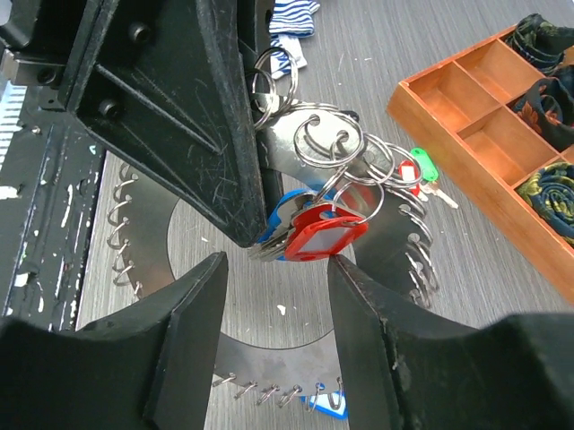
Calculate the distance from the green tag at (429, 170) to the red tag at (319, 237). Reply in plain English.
It comes to 0.339 meters.
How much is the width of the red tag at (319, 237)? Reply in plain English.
Maybe 0.028 meters.
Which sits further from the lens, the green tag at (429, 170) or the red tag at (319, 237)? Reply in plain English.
It's the green tag.
